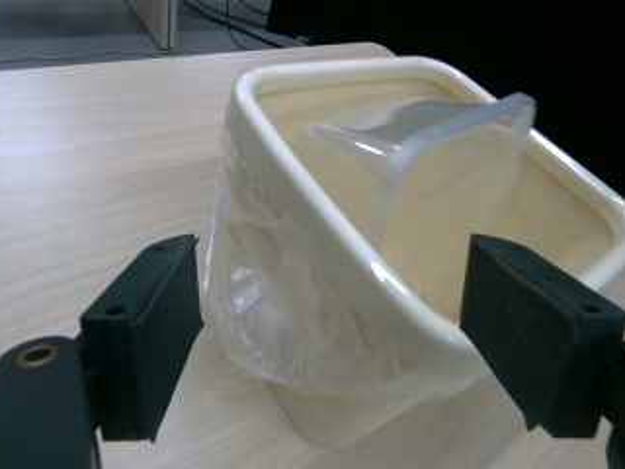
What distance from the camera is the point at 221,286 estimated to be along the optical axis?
199 mm

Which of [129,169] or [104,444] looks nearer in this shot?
[104,444]

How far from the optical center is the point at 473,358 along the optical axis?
0.434 ft

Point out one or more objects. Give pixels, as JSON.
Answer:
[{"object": "thin clear plastic liner bag", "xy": [268, 294]}]

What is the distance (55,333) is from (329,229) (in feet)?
0.624

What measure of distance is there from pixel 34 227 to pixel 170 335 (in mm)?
260

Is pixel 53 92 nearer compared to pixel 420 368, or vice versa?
pixel 420 368

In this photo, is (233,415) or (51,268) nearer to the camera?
(233,415)

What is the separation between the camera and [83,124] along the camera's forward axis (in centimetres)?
35.8

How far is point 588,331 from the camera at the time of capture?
0.066m

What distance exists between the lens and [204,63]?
0.472 meters

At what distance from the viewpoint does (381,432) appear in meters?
0.257

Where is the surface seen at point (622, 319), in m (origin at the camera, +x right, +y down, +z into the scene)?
(0.047, 0.013, 0.065)

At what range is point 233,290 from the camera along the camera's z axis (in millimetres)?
198

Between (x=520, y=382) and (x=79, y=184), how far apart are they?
1.070 feet

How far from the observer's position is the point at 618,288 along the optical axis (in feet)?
1.346

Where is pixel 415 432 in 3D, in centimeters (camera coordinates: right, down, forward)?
(6.3, 12.3, 26.3)

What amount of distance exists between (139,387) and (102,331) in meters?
0.011
